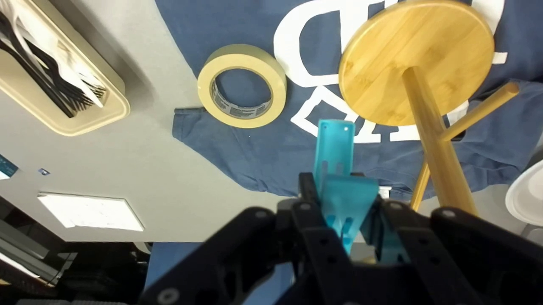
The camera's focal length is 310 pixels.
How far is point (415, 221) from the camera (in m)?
0.117
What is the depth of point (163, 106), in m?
0.471
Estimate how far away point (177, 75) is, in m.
0.424
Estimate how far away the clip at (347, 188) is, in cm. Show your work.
Real span ≈ 5.9 cm
Endpoints: (331, 119), (358, 231)
Span in pixels = √((358 - 331)² + (231 - 119)²) = 115 px
Depth = focal length × real span / span in pixels = 310 × 5.9 / 115 = 15.9 cm
